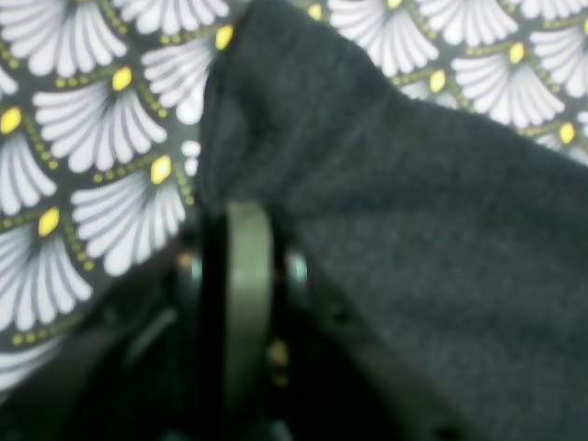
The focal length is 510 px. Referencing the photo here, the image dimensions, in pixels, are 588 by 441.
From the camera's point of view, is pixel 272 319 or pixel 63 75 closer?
pixel 272 319

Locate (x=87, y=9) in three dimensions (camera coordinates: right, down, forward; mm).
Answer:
(-53, -54, 130)

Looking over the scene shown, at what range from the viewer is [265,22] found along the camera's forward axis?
13.8cm

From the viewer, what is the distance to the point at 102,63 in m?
0.13

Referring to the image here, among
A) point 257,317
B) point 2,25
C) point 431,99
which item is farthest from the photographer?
point 431,99

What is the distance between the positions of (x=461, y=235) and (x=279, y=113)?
5.3cm

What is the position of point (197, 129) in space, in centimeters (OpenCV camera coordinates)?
(-2.4, -2.2, 12.6)

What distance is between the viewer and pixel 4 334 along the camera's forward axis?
0.336 ft

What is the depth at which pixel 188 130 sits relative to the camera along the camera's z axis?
12.6cm

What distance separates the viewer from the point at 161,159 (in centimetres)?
12.2

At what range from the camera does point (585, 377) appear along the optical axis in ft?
0.42

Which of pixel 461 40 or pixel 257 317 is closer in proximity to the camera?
pixel 257 317

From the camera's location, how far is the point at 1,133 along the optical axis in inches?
4.53

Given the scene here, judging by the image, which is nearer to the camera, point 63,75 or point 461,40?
point 63,75

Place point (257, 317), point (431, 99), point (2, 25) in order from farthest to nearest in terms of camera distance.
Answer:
point (431, 99), point (2, 25), point (257, 317)

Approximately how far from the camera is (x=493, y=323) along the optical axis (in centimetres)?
12.6

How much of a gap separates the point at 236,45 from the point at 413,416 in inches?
4.03

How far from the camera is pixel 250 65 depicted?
5.11 inches

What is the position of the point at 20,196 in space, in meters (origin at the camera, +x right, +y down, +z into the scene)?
(-0.064, -0.006, 0.112)

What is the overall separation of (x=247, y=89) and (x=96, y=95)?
37 mm

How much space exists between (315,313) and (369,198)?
0.05 m

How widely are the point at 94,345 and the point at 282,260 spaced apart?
0.130ft

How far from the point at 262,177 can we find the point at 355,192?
23 mm
